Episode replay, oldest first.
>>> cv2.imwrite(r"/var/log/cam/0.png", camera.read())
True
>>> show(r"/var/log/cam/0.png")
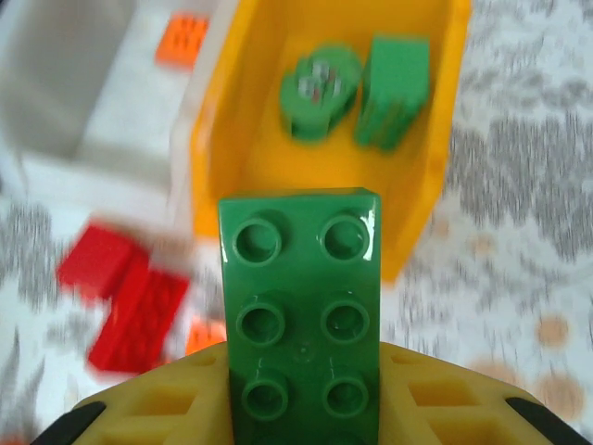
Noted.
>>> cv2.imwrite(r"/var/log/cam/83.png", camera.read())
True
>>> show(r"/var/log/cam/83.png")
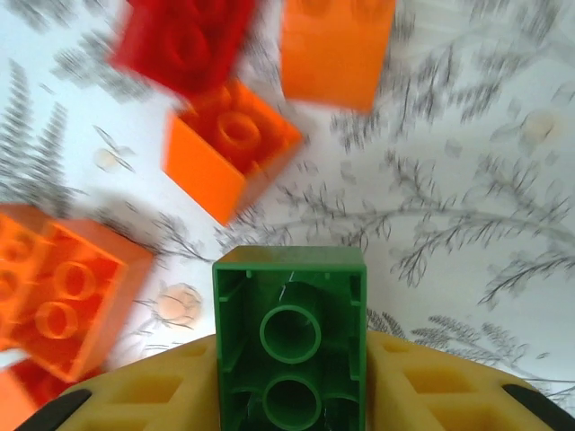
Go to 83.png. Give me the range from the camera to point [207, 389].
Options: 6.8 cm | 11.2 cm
6.8 cm
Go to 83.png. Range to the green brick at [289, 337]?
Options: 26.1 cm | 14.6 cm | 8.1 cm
8.1 cm
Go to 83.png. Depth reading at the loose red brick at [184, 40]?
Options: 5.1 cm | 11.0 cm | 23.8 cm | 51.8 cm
11.0 cm
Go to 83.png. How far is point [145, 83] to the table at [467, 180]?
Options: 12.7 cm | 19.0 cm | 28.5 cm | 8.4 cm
12.7 cm
